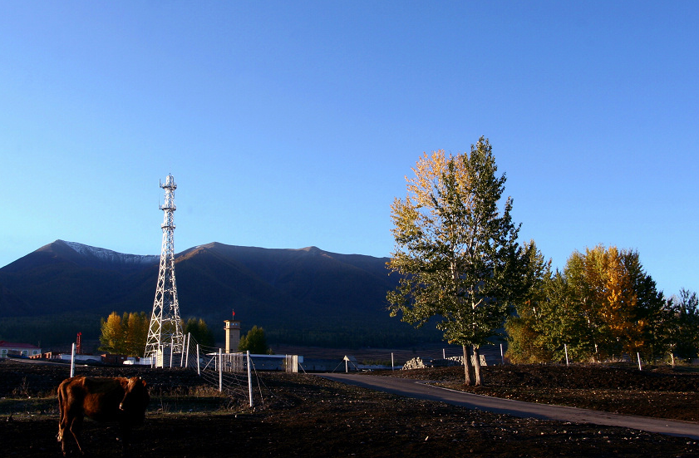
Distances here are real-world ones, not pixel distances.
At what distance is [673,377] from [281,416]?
1969 centimetres

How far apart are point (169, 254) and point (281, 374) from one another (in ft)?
134

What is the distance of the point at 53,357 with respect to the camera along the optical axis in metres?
56.2

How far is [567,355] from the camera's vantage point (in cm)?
3506

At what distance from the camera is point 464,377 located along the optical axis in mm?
30223

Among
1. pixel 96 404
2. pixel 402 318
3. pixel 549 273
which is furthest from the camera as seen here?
pixel 549 273

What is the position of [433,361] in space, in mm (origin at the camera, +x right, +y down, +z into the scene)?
(7899, 12492, 52467)

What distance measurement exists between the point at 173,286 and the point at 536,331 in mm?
41849

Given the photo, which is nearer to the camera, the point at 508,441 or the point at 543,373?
the point at 508,441

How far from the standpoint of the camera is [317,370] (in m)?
48.2

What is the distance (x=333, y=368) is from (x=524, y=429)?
39.9 metres

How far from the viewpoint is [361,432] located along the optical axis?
10.5 meters

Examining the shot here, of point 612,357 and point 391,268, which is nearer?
point 391,268

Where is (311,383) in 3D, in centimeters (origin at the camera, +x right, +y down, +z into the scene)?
(-175, 702, 2493)

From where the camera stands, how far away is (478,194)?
25.2 meters

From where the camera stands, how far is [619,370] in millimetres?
27355

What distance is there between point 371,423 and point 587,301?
27344mm

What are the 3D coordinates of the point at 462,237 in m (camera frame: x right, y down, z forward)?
(5.11, 0.37, 25.14)

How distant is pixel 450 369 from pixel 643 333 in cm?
1197

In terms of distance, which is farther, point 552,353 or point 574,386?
point 552,353

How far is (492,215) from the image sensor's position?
82.3ft

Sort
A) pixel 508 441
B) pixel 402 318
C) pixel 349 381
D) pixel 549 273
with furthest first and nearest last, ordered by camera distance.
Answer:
1. pixel 549 273
2. pixel 349 381
3. pixel 402 318
4. pixel 508 441

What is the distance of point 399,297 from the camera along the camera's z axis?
24533 mm
